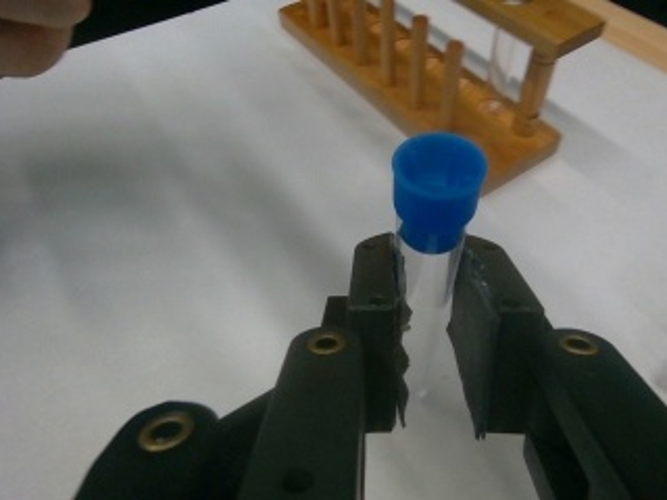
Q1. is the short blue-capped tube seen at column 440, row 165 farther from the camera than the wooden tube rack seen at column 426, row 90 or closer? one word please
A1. Closer.

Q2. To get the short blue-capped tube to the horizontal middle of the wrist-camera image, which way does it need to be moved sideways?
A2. Left.

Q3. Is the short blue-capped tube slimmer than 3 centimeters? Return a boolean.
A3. True

